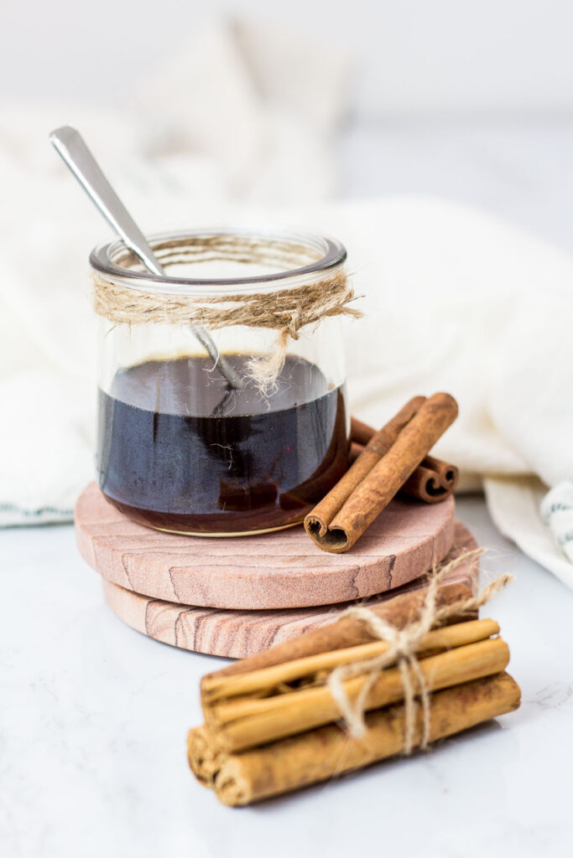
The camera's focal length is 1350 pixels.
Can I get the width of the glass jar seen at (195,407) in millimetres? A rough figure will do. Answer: It measures about 67 mm.
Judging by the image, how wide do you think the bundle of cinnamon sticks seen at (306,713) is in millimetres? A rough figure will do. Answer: It's about 34 mm across.
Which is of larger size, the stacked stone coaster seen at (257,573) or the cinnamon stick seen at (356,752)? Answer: my pick is the stacked stone coaster
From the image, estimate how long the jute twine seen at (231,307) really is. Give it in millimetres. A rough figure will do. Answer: 69 mm, roughly.
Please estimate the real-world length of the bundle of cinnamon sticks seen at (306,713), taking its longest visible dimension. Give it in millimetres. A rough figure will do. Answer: 78 mm, roughly.
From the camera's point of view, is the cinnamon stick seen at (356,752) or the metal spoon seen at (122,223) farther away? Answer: The metal spoon, by depth.
